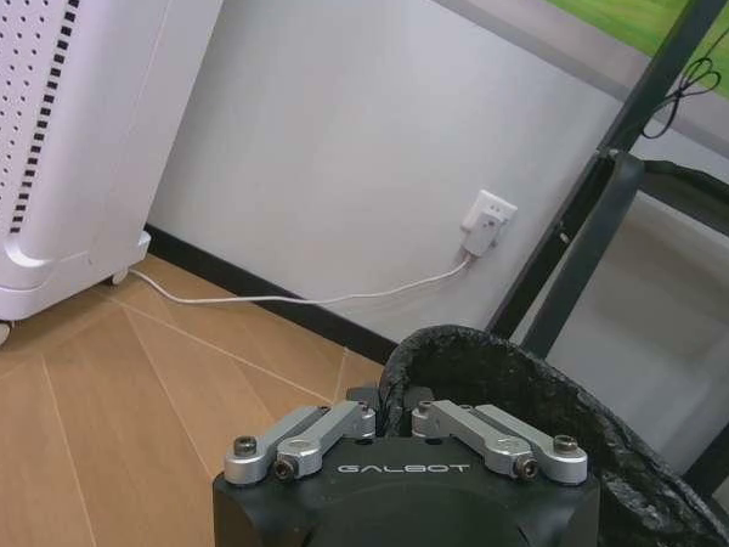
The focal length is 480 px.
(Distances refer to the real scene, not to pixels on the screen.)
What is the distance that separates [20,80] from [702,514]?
0.661 metres

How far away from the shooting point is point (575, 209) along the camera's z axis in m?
0.830

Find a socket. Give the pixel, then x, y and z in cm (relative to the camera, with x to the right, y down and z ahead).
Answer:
[490,220], at (24.6, -10.2, 94.4)

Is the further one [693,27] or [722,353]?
[722,353]

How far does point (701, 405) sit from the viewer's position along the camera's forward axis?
3.460 ft

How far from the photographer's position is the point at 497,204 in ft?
3.154

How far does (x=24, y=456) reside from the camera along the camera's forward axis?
0.487m

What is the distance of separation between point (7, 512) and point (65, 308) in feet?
1.227

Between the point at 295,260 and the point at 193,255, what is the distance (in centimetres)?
22.1

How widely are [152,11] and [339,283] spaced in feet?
2.002

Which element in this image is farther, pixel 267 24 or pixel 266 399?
pixel 267 24

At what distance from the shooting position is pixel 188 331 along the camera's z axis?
0.838 m

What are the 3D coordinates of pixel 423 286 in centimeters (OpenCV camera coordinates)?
(12.5, 2.9, 102.5)

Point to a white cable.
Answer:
[301,302]

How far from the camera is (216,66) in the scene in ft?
3.060

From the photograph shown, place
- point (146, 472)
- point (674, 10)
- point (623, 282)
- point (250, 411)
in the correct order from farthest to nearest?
point (623, 282), point (674, 10), point (250, 411), point (146, 472)

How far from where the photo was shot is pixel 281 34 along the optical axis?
0.911 metres

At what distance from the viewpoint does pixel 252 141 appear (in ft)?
3.173

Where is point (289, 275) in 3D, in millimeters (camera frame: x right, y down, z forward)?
(-162, 6, 1037)
